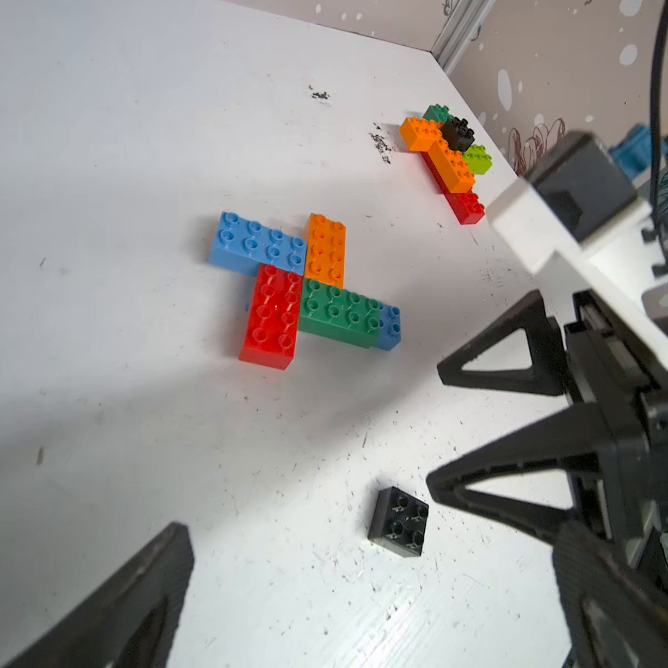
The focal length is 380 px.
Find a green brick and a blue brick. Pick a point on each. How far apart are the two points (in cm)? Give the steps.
Green brick: at (338, 314), depth: about 27.2 cm
Blue brick: at (249, 244), depth: about 26.3 cm
Offset in the image plane: about 7.6 cm
Depth offset = 27.2 - 26.3 = 0.9 cm
Straight-line distance = sqrt(offset in the image plane^2 + depth offset^2) = sqrt(7.6^2 + 0.9^2) = 7.7 cm
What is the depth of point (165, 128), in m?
0.323
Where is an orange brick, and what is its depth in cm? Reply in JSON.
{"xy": [327, 232], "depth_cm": 30.6}
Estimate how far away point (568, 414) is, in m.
0.146
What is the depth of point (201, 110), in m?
0.353
